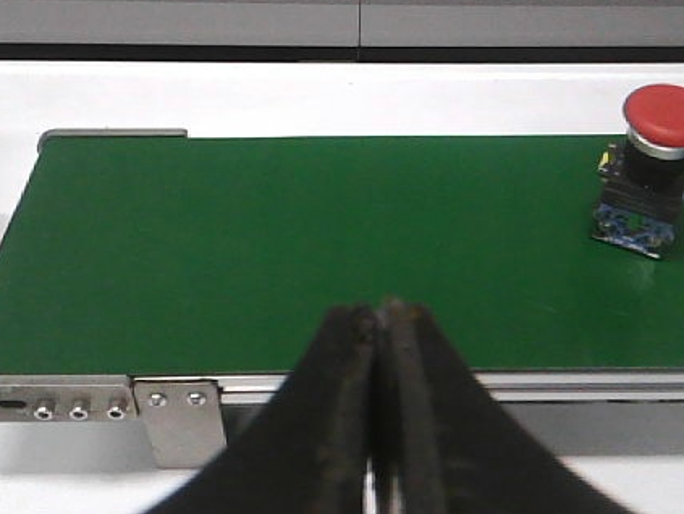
What depth would a depth sensor at the camera report for the point at (135, 476) (cm)? Roughly is fine. Say it as you would aloud. Answer: thirty-seven centimetres
I wonder if the point at (159, 280) is further away from the camera than the point at (406, 126). Answer: no
What is the direct line distance between the point at (63, 241) and the point at (306, 403) (cm)? Roughly is fine. Say it as you would aloud. Answer: thirty centimetres
Depth-wise, the point at (671, 345) or the point at (290, 215): which comes first? Answer: the point at (671, 345)
What distance separates the point at (306, 403) from the camera (cm)? Roughly is fine. Say it as you would aloud. Answer: nine centimetres
Quick one: depth of the point at (63, 241) (cm)? Roughly is fine. Say it as you would aloud. Answer: thirty-six centimetres
I want to know how far the point at (135, 476) is from the point at (159, 280). Answer in cm. Roughly is fine. Say it as you would aloud. Answer: nine centimetres
